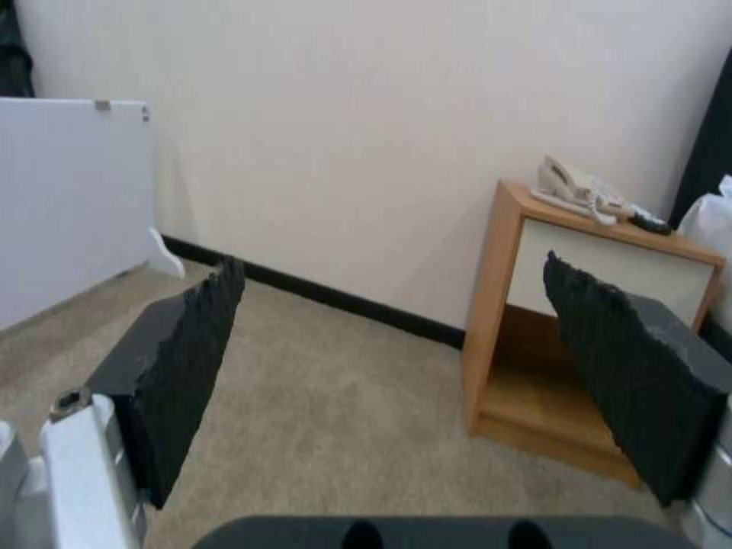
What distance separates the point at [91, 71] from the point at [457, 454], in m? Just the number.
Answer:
1.499
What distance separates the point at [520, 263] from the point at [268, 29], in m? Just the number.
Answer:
0.870
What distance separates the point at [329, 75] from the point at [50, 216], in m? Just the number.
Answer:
0.775
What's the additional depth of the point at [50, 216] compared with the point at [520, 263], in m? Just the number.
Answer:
0.145
